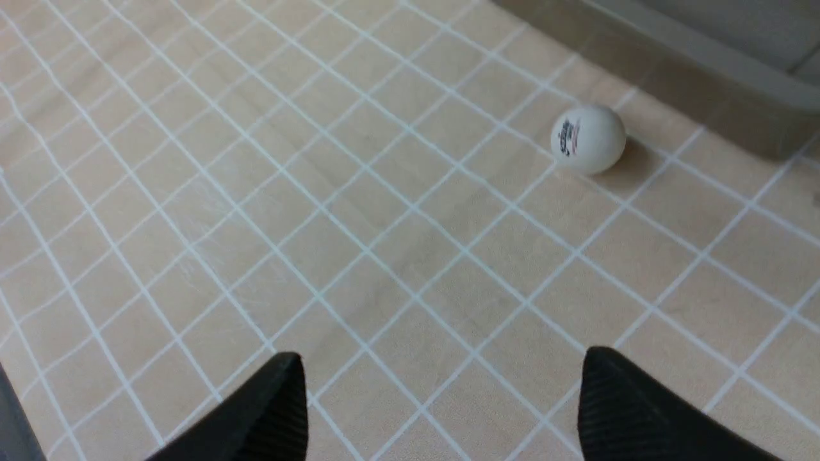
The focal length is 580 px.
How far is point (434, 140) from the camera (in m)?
0.380
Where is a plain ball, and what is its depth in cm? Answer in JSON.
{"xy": [587, 141], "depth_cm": 30.9}
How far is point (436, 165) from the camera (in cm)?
37.0
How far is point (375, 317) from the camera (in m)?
0.330
